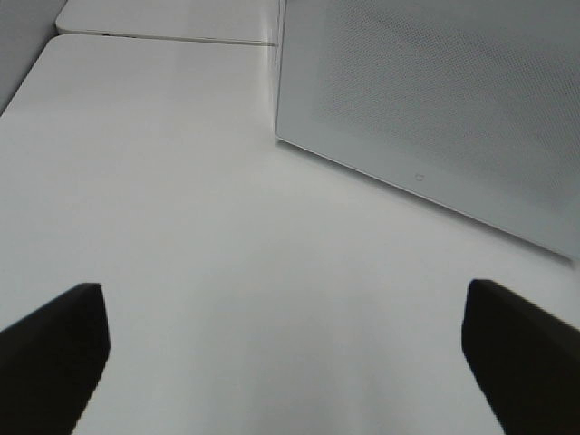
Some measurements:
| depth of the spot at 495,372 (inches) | 4.2 |
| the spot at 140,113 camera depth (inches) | 21.5 |
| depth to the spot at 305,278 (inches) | 15.9 |
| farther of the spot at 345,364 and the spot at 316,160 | spot at 316,160 |
